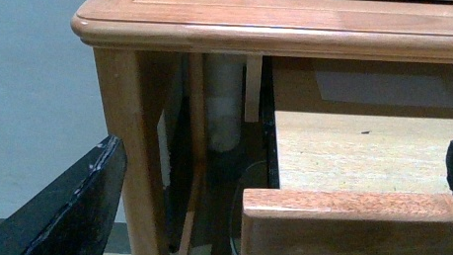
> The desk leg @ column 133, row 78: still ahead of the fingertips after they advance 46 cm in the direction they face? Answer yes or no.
no
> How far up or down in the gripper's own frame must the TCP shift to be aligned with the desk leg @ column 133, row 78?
down: 11.5 cm
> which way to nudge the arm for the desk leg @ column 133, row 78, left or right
left
